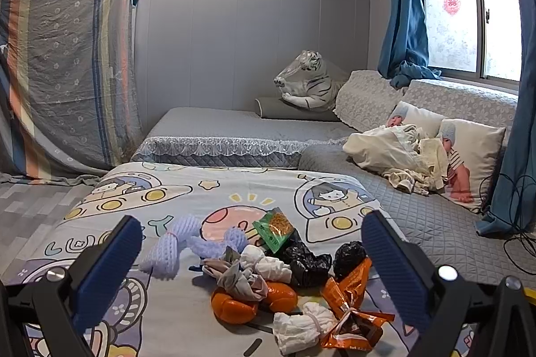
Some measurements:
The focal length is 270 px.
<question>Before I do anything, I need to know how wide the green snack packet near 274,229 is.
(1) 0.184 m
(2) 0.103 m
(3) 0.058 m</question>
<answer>3</answer>
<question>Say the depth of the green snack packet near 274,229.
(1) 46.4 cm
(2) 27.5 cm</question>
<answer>1</answer>
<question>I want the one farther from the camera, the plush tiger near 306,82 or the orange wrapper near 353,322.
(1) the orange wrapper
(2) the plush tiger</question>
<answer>2</answer>
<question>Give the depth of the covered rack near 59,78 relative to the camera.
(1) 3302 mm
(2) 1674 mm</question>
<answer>2</answer>
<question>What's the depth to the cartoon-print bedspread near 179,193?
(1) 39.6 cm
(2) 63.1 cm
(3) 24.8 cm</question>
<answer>2</answer>
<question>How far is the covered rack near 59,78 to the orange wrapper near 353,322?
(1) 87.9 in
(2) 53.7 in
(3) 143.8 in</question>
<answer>1</answer>
